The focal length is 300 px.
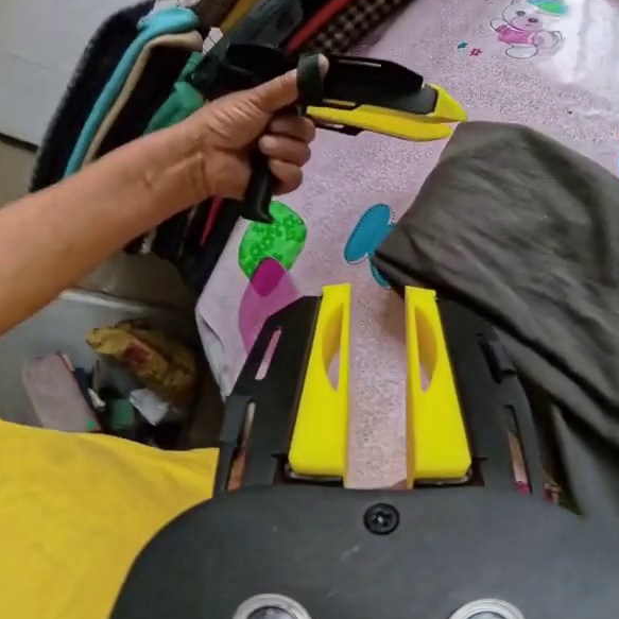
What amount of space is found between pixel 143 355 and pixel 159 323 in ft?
1.32

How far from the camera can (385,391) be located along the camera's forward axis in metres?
0.30

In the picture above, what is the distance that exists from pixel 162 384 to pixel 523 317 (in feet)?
9.79

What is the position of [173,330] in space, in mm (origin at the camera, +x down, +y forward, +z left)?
(222, 2860, 1360)

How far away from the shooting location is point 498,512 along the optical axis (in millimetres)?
40

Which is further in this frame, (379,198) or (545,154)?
(379,198)

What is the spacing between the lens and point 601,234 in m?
0.15

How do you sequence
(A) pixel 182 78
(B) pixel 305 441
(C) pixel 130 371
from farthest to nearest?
(C) pixel 130 371 > (A) pixel 182 78 > (B) pixel 305 441

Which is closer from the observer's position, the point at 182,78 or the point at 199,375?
the point at 182,78

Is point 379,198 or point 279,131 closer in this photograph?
point 279,131

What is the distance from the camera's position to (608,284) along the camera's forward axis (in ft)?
0.48

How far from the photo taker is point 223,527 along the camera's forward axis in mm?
48

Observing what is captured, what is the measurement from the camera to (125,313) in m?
2.73

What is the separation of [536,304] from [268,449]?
221mm

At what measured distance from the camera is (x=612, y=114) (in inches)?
5.65

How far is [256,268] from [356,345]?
260 millimetres

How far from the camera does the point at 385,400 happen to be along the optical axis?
0.971ft

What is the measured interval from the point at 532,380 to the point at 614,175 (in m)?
0.20

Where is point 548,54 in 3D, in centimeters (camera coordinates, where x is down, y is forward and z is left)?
(-31.0, 19.0, -27.0)

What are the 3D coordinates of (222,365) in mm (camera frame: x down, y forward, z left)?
(105, 552, 165)

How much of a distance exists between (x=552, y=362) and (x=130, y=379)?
3.03 m

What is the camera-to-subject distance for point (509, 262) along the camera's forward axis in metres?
0.20

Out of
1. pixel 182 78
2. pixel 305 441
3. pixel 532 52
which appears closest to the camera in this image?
pixel 305 441
